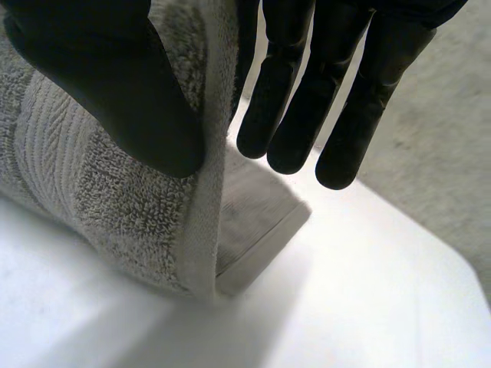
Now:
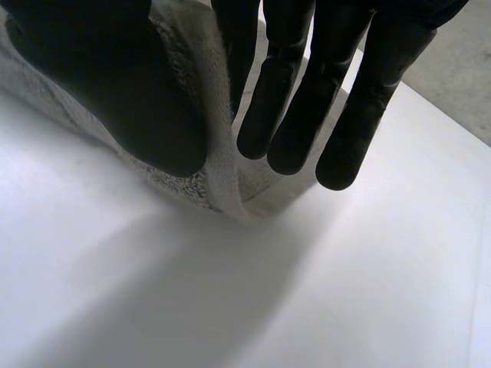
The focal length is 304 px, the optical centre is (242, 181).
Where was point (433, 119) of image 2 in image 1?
[363, 197]
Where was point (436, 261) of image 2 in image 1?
[381, 345]
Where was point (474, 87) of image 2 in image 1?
[392, 169]
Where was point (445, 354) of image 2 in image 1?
out of view
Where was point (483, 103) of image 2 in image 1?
[401, 182]
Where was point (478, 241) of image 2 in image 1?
[415, 318]
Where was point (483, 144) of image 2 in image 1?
[407, 218]
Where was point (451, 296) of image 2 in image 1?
out of view
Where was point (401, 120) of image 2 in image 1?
[336, 200]
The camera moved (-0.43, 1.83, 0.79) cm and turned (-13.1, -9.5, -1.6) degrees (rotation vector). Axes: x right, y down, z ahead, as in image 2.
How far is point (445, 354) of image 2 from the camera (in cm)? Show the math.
Match in image 1: out of view, so can't triangulate
Depth by eye ≈ 20.4 cm
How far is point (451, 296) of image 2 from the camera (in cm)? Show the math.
Match in image 1: out of view, so can't triangulate
Depth by eye ≈ 23.9 cm
